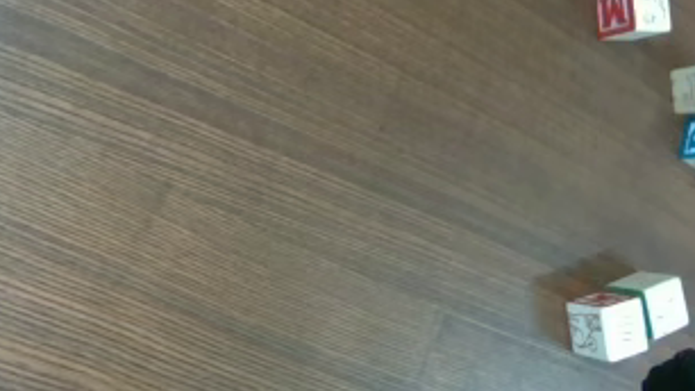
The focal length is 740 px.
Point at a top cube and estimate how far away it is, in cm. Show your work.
Location: (632, 5)
Endpoints: (598, 10), (668, 10)
Apparent size = 668 - 598 = 70 px
Actual size ≈ 4.0 cm
Depth = focal length * actual size / apparent size = 740 * 4.0 / 70 = 42.3 cm
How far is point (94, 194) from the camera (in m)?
0.32
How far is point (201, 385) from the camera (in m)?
0.34
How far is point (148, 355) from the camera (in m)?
0.33
